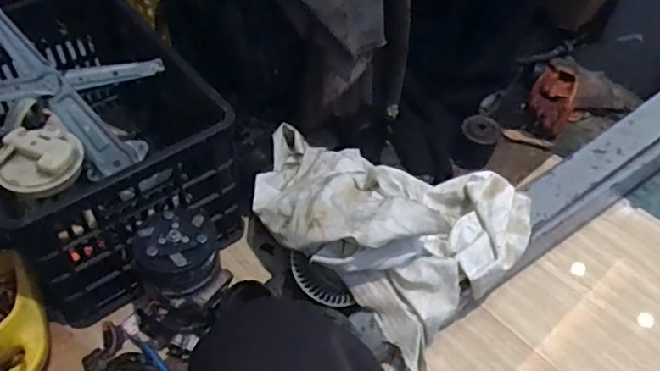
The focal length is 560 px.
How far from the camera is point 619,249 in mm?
1039

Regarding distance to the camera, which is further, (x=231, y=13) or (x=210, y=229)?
(x=231, y=13)

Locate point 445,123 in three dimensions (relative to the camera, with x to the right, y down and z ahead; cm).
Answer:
(23.4, -12.6, 115.9)

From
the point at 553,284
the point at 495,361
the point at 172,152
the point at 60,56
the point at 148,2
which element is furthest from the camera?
the point at 148,2

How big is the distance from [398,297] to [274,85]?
0.44 meters

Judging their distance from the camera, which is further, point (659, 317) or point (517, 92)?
point (517, 92)

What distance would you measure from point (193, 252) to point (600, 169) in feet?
2.23

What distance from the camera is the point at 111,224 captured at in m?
0.79

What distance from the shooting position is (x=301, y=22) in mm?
857

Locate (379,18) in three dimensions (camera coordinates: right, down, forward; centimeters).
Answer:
(8.0, -27.3, 92.9)

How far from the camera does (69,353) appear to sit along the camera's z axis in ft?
2.73

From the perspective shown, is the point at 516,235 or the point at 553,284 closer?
the point at 516,235

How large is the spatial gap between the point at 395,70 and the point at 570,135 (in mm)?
452

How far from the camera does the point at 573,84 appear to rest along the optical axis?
1.26 m

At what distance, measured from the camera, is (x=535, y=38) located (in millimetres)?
1202

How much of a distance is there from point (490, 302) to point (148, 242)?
570 millimetres

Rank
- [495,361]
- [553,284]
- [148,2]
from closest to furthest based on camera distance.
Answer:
[495,361]
[553,284]
[148,2]

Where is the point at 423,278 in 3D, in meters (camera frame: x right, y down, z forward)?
(0.132, 0.132, 0.802)

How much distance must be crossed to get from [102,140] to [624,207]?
95.6 cm

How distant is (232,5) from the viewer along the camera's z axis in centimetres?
88.5

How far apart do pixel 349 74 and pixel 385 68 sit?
14.7 centimetres

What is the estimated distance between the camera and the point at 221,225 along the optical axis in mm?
954

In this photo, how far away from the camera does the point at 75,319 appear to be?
2.782 ft
